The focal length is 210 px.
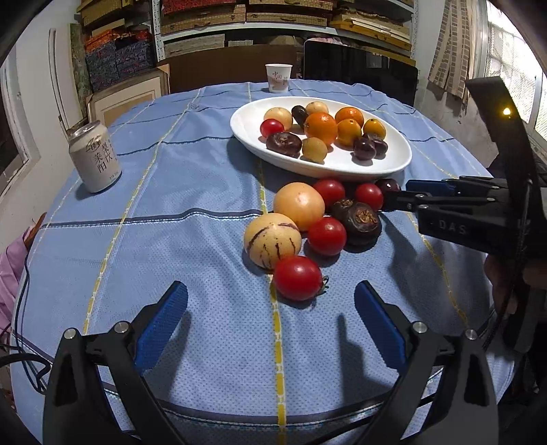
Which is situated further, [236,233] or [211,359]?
[236,233]

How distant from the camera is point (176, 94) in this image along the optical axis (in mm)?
544

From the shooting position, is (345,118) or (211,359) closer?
(211,359)

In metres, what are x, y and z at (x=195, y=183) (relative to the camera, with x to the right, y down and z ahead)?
(-0.083, -0.047, 0.220)

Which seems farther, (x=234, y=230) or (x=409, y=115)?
(x=409, y=115)

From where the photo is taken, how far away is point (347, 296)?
0.452ft

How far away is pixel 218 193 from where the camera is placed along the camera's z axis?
0.209 metres

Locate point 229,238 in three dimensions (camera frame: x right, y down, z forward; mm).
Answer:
(-34, 10, 172)

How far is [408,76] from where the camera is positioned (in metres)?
1.084

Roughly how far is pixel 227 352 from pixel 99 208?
228mm

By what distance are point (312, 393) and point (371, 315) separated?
60mm

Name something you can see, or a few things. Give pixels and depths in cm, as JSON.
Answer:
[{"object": "blue-clothed worktop", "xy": [171, 205], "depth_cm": 19.9}]

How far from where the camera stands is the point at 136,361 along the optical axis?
5.2 centimetres

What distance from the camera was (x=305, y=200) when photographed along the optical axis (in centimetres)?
16.7

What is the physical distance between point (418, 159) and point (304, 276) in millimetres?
309

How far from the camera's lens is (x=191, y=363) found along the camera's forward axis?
0.343ft

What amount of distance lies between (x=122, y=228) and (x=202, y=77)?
1297 millimetres

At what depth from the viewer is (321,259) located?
0.159 metres
